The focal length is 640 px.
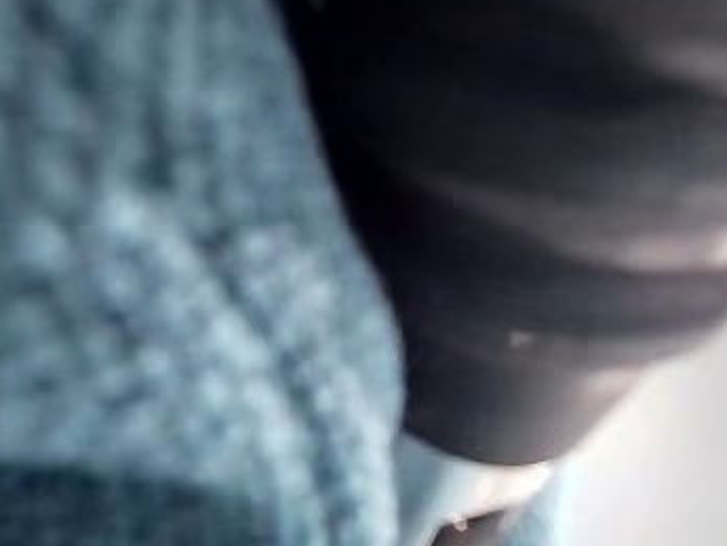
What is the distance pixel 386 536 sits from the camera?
5.8 centimetres

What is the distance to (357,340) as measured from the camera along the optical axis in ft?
0.188

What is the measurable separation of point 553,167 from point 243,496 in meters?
0.037

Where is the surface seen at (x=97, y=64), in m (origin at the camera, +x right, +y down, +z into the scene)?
(-0.018, -0.014, 0.043)

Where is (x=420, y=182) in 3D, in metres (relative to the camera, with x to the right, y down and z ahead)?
(0.005, -0.008, 0.060)

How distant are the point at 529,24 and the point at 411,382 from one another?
0.035m

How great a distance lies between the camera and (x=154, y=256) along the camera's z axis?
45 mm

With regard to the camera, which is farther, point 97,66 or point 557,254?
point 557,254

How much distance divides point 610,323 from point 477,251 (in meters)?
0.016

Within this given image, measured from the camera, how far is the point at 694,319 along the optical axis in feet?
0.225

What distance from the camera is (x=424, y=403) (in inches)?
2.84

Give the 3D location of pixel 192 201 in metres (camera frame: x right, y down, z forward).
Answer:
(-0.013, -0.005, 0.047)

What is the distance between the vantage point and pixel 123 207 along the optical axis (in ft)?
0.147

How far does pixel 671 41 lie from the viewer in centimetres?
5.5

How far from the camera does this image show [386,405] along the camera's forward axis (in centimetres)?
6.0

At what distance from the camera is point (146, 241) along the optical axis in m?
0.045

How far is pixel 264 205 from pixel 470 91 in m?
0.019

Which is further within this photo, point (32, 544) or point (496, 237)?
point (496, 237)
